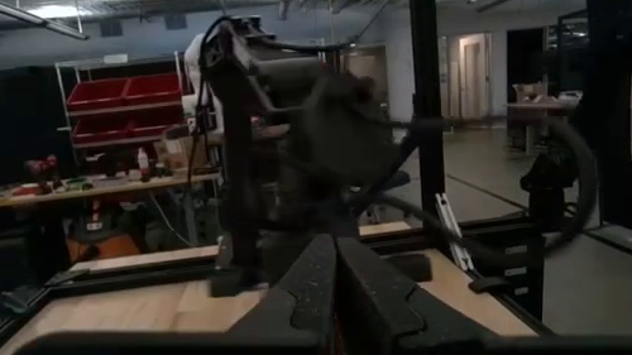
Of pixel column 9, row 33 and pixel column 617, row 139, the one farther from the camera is pixel column 9, row 33.
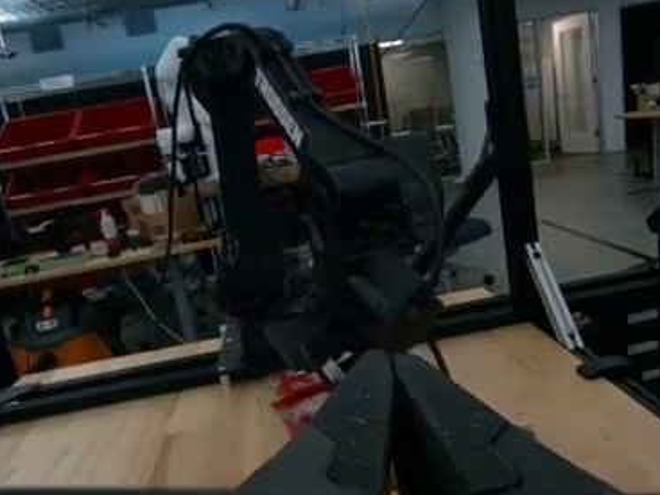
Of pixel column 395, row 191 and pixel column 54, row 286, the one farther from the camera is pixel column 54, row 286.
